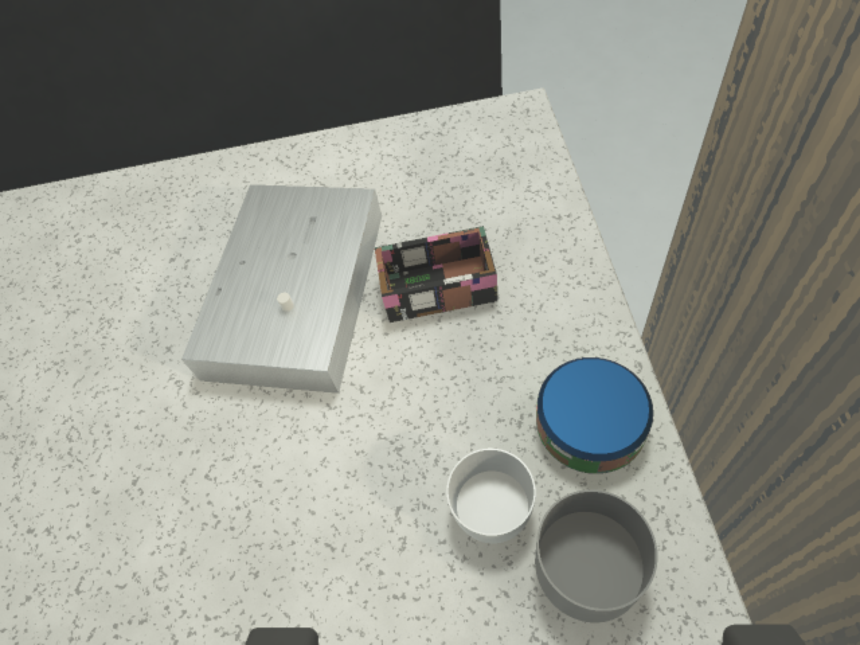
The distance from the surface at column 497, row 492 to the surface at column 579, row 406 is 3.5 inches.
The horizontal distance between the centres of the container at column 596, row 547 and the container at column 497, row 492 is 3.1 inches.
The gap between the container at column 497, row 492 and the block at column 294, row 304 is 5.1 inches.
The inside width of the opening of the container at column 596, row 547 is 2.9 inches.
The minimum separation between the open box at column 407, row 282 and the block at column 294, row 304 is 0.5 inches.
